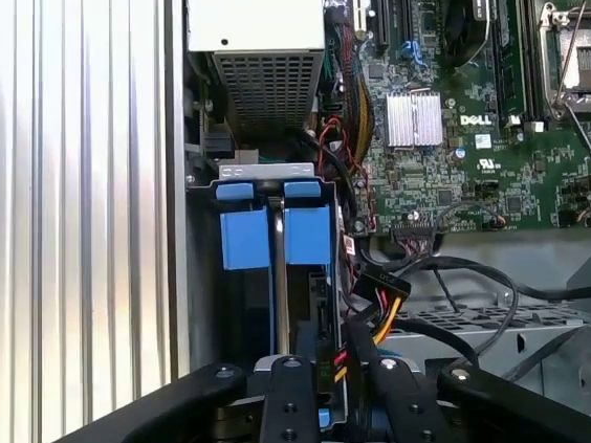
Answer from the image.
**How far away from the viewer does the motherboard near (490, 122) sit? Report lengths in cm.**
The motherboard near (490, 122) lies at roughly 34.2 cm from the camera.

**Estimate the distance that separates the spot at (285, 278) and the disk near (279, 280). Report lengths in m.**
The real-world distance between the spot at (285, 278) and the disk near (279, 280) is approximately 0.004 m.

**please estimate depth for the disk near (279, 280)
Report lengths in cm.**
The distance between the lens and the disk near (279, 280) is 20.0 cm.

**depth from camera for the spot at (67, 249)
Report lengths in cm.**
From where the picture was taken, the spot at (67, 249) is about 34.3 cm away.

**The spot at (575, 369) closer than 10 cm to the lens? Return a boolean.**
false

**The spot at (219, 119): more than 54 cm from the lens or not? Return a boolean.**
false

